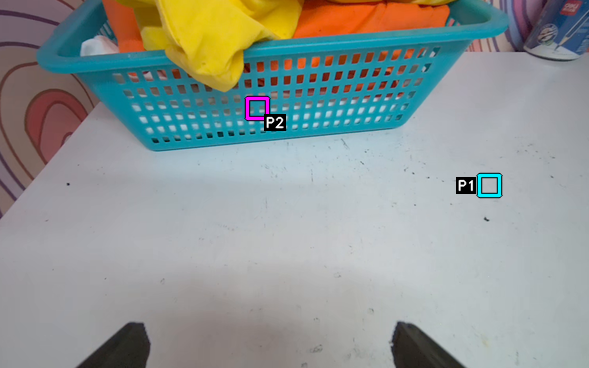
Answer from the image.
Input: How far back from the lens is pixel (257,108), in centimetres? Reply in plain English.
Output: The z-distance from the camera to pixel (257,108) is 23.4 cm.
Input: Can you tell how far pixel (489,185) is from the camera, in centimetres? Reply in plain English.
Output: The picture puts pixel (489,185) at a depth of 25.4 cm.
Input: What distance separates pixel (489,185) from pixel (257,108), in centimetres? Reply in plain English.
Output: The distance separating pixel (489,185) and pixel (257,108) is roughly 21.6 cm.
